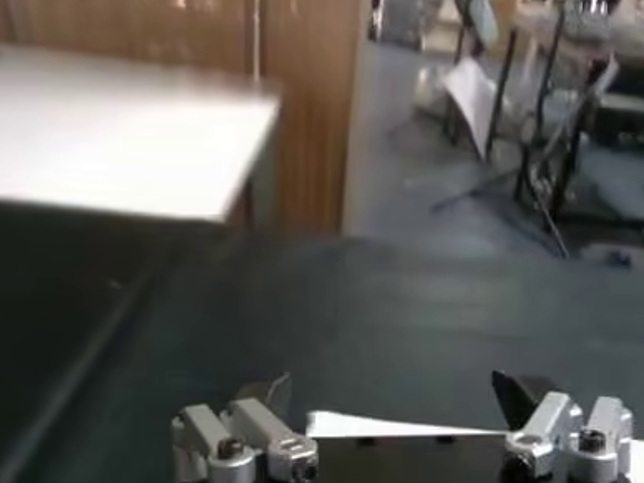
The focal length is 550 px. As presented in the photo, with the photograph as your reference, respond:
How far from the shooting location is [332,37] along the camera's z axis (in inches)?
35.36

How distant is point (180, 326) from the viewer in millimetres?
389

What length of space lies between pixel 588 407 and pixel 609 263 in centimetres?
198.3

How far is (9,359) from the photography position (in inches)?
13.90

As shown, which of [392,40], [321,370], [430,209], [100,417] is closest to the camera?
[100,417]

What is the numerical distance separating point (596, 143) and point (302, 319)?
364.7 centimetres

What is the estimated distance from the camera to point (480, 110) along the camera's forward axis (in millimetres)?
3092

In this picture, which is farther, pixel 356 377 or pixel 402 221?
pixel 402 221

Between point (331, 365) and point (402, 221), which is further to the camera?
point (402, 221)

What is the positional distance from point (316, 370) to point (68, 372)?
15.1 centimetres

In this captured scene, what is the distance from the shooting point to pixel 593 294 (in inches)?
17.80

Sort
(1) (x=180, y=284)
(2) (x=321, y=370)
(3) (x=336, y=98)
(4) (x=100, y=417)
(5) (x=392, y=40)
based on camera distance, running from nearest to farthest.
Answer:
(4) (x=100, y=417) → (2) (x=321, y=370) → (1) (x=180, y=284) → (3) (x=336, y=98) → (5) (x=392, y=40)

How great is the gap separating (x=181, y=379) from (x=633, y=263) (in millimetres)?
2194

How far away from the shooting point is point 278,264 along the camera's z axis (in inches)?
18.25

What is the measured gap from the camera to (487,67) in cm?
369.2

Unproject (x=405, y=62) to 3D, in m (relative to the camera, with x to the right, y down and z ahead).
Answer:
(0.795, -1.678, 5.106)

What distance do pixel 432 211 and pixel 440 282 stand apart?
2034 mm

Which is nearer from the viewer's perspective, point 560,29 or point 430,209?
point 560,29

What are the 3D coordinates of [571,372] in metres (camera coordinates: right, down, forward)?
(0.177, 0.093, 0.368)

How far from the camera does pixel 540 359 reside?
379mm

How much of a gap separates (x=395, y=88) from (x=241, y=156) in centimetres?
382.9

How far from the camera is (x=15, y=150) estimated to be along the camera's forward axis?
647 mm

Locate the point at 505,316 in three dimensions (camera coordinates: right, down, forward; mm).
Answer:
(145, 59, 419)
